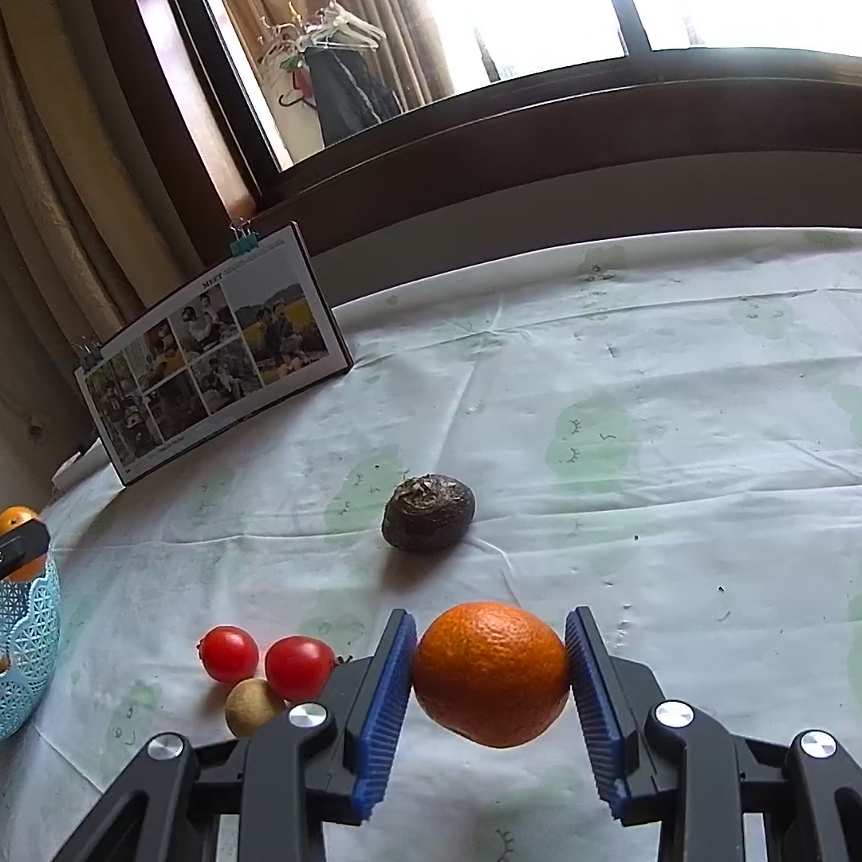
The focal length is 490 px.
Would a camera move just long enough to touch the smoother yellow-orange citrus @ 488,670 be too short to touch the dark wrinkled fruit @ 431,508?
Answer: Yes
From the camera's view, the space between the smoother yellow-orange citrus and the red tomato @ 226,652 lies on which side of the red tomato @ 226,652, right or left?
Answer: Right
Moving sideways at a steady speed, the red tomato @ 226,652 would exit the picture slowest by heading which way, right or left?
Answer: Right
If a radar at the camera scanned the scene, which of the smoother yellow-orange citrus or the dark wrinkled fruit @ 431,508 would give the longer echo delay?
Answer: The dark wrinkled fruit
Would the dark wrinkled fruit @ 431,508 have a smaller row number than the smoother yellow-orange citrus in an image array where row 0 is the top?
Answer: Yes
